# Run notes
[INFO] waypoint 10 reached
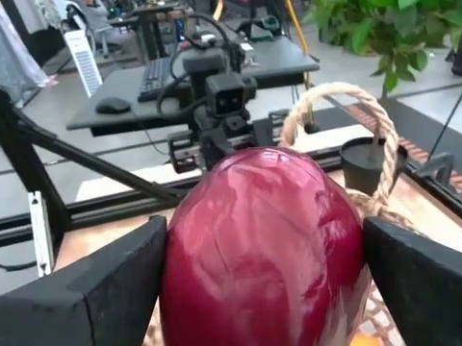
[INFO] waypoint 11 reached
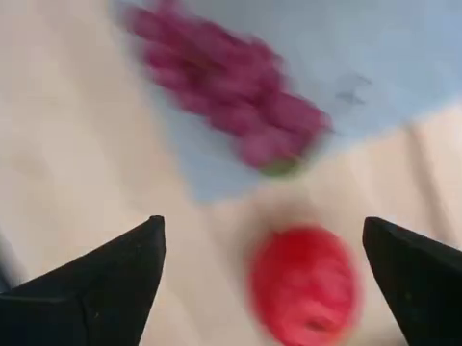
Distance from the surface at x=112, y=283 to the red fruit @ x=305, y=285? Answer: ~167 millimetres.
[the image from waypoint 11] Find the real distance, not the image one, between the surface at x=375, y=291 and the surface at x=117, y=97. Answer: ~270 millimetres.
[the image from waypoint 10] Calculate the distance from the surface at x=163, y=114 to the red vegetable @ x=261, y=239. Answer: ~887 millimetres.
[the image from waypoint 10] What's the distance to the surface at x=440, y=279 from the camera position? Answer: ~69 millimetres.
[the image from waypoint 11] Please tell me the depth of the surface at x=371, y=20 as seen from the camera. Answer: ~230 millimetres.
